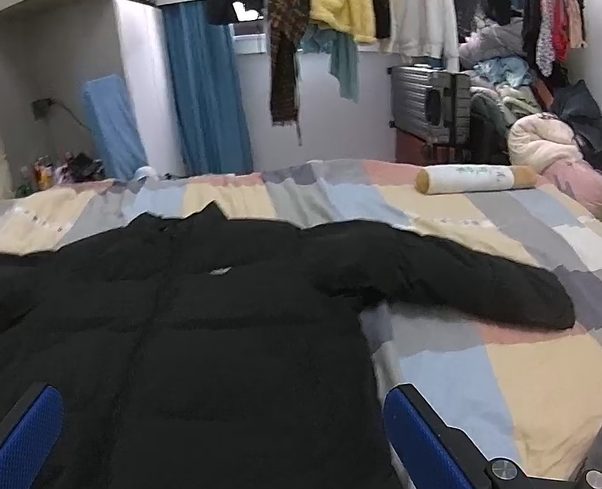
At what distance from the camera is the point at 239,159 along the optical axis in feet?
7.784

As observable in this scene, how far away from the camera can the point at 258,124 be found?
2362 mm

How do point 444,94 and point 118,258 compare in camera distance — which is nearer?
point 118,258

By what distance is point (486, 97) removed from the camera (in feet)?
6.018

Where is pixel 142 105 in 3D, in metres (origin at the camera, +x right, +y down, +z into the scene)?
(-0.695, -0.650, 1.571)

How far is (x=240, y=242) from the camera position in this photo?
2.227 feet

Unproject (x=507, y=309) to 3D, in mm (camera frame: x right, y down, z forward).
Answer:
(326, 91, 530)

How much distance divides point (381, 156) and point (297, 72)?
1.150 metres

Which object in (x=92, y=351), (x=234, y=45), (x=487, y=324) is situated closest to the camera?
(x=92, y=351)

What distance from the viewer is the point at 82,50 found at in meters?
1.289

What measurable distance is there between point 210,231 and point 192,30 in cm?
179.3

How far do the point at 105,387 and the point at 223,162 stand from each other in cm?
210.4

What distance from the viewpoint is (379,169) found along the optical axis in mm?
1120

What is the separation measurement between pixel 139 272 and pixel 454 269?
0.526 meters

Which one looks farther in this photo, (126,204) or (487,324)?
(126,204)

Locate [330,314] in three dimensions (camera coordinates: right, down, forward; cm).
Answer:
(4.2, 9.5, 52.2)

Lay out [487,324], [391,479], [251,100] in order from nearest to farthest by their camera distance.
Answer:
[391,479]
[487,324]
[251,100]

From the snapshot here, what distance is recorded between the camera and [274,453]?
1.065 feet

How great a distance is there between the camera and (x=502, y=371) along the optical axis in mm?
453

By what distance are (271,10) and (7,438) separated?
1379 mm

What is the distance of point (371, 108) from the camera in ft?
7.838

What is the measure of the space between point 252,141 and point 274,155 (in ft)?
0.555

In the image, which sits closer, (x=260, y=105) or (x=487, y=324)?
(x=487, y=324)
